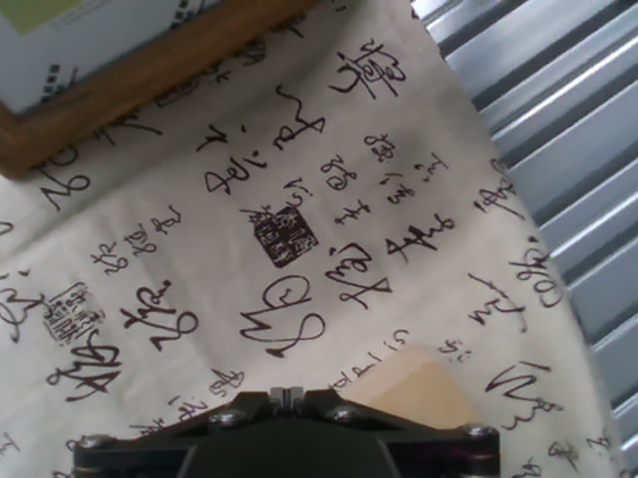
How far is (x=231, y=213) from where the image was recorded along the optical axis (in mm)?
365

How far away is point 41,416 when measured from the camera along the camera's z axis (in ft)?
1.159

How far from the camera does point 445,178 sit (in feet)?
1.222

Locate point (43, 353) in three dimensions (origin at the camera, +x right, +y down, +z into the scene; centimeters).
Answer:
(-16.4, 6.8, 35.3)

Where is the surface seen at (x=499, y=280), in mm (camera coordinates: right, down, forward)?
(108, 25, 367)

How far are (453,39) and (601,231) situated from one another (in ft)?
0.495

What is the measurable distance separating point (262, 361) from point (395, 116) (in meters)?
0.171

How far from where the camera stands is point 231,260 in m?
0.364

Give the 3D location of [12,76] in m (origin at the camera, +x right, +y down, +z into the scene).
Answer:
(-0.160, -0.085, 0.309)

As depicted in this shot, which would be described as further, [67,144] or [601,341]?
[601,341]

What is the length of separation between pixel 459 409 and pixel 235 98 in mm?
220

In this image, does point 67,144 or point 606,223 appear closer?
point 67,144

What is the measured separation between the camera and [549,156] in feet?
1.248

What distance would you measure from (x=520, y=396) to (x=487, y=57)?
0.209 metres

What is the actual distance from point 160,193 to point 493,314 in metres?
0.216

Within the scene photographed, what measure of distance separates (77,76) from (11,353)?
168 mm

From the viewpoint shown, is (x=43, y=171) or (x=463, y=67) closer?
(x=43, y=171)

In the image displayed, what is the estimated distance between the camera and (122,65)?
339 mm

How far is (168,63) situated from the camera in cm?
34.7

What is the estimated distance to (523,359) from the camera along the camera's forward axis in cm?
36.6

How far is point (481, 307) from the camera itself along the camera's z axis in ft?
1.213
